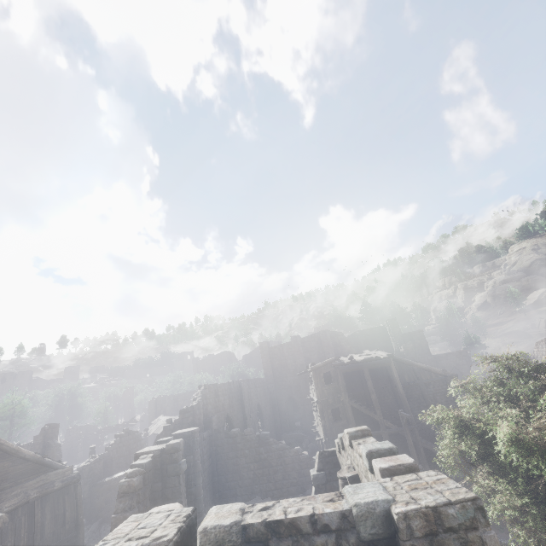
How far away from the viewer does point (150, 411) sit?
43.0 m

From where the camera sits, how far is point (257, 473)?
67.9 feet

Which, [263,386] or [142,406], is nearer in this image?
[263,386]

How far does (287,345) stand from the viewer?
132 ft

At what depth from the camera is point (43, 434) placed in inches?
955

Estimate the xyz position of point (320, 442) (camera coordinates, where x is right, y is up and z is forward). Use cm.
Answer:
(444, -1588, 2559)

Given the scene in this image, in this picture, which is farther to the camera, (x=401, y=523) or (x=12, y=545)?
(x=12, y=545)

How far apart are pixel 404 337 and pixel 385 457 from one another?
158 ft

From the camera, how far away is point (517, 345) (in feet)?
209

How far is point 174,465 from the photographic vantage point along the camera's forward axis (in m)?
13.3

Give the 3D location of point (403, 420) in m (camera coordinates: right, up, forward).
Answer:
(9.61, -10.80, 20.03)

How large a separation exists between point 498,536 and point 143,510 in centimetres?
1725

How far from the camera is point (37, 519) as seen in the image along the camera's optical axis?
12094 mm

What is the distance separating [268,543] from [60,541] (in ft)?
50.3

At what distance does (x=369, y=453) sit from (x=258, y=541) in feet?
10.9

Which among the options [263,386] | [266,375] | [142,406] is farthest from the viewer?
[142,406]

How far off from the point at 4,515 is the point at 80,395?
199 ft

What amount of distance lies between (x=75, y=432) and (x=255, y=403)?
96.8 ft

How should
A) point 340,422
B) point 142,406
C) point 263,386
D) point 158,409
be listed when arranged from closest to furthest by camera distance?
point 340,422 < point 263,386 < point 158,409 < point 142,406

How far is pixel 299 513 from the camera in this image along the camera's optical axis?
4.45 meters

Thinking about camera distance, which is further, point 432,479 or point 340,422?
point 340,422

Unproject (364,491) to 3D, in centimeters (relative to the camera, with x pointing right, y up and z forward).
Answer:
(156, -373, 466)

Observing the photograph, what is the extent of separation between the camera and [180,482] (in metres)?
13.1
